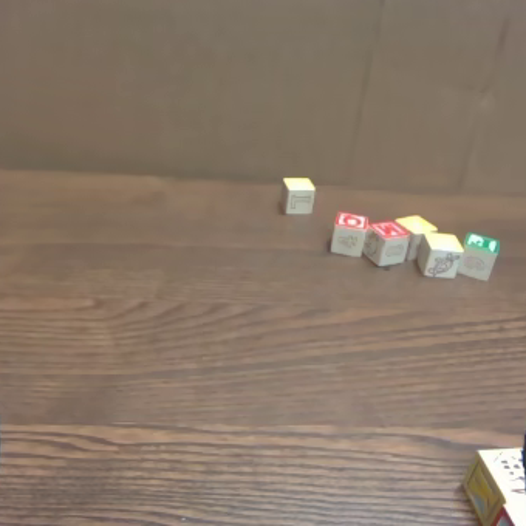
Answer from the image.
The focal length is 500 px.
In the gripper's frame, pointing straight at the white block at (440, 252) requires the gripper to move down.
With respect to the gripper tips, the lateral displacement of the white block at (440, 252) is 6.5 inches to the right.
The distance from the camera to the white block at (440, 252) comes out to 17.5 inches.
